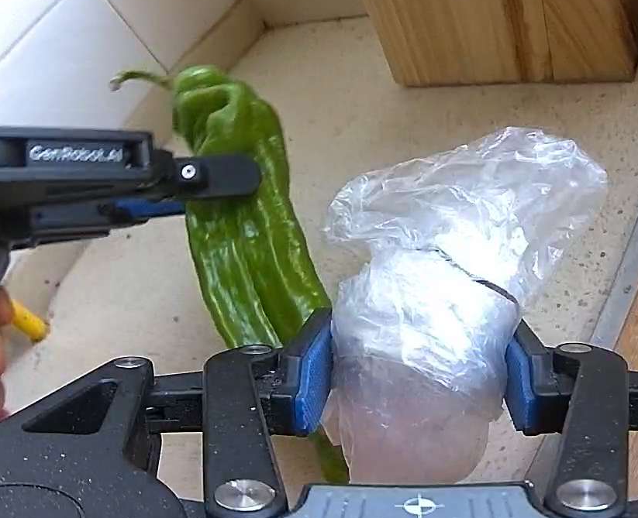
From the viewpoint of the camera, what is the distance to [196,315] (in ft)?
1.14

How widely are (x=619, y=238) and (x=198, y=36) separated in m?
0.46

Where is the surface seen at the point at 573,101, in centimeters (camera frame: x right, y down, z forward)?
(13.1, -8.1, 27.1)

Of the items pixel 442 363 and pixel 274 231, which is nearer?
pixel 442 363

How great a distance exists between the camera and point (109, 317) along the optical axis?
1.321 feet

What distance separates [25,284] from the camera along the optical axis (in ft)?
1.53

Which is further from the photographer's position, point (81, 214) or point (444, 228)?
point (81, 214)

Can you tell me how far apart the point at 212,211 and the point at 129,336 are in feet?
0.55

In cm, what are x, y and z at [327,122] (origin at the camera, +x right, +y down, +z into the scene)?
(0.5, -9.3, 38.9)

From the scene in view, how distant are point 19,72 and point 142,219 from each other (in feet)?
0.90

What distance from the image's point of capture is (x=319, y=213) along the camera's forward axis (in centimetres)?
33.5

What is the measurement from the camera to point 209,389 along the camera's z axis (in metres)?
0.09

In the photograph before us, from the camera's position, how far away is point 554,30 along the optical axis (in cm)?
25.3

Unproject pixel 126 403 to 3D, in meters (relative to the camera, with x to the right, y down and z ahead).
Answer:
(-0.029, 0.022, 0.082)

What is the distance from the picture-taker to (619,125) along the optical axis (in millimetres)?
245

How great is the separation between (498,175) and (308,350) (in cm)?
5.7

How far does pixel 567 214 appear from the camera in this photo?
0.12 metres

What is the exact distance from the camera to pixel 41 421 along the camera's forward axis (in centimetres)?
7.8

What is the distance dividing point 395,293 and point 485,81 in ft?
0.78

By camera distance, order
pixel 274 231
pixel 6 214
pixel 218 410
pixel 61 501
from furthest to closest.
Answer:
pixel 274 231
pixel 6 214
pixel 218 410
pixel 61 501

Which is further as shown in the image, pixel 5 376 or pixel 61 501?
pixel 5 376

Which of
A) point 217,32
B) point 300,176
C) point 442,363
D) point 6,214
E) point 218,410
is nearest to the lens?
point 218,410

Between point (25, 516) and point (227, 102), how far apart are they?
23.2 cm
